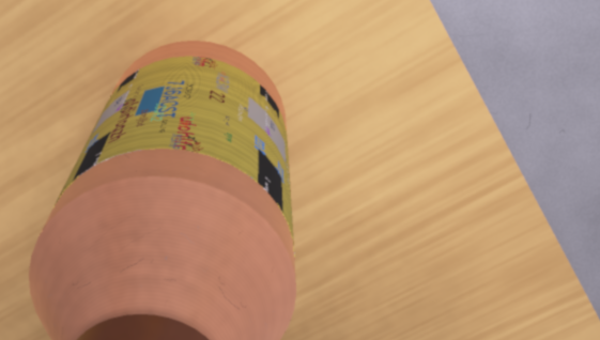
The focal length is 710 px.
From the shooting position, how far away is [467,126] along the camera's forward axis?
23.6cm

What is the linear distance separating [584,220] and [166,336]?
0.185 m

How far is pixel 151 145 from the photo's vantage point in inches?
6.03

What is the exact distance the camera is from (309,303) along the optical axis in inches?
10.52

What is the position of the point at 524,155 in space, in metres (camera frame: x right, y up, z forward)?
(0.076, 0.005, 0.245)

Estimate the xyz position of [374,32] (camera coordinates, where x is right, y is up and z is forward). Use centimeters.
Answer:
(2.3, 4.2, 22.0)

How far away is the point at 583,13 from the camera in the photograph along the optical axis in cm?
22.2

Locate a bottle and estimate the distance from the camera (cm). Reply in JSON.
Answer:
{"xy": [170, 243], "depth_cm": 13.4}

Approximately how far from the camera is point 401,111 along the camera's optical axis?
0.232m

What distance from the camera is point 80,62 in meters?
0.220

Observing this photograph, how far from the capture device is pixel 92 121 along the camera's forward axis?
0.229m

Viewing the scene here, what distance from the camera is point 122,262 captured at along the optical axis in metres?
0.132
